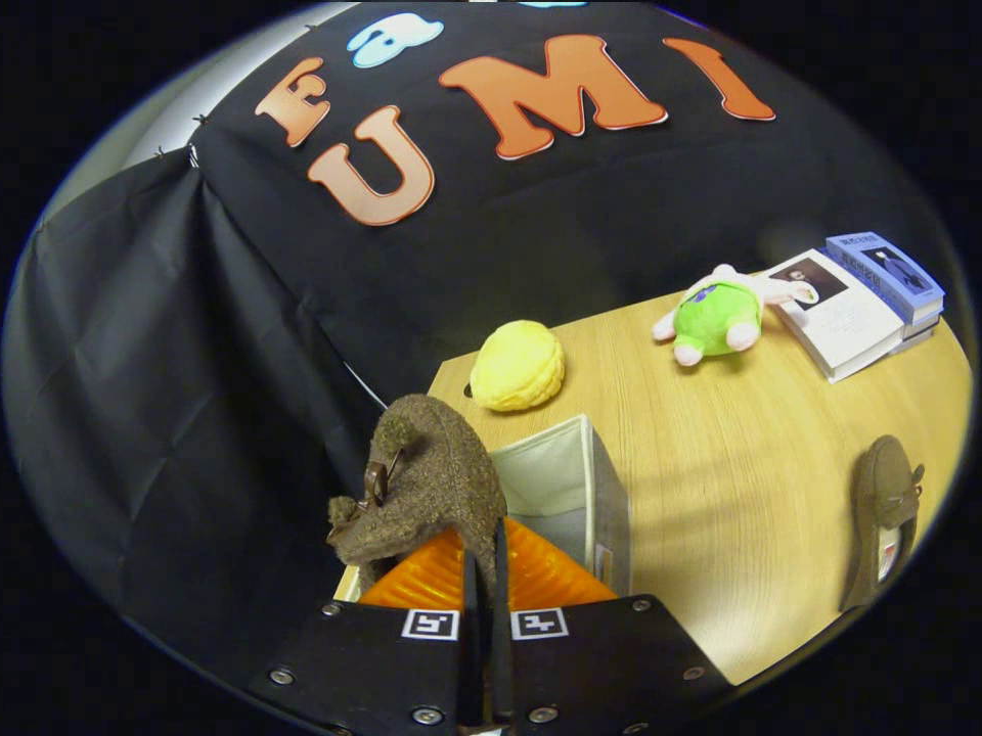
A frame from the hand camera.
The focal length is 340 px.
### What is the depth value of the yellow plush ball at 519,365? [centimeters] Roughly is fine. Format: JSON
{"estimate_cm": 49}

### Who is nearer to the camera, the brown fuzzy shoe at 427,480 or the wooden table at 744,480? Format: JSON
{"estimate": "brown fuzzy shoe"}

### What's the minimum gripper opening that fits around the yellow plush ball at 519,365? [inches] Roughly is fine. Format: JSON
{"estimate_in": 6}

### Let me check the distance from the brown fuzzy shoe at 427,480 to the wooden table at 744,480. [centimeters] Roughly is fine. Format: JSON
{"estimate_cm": 33}

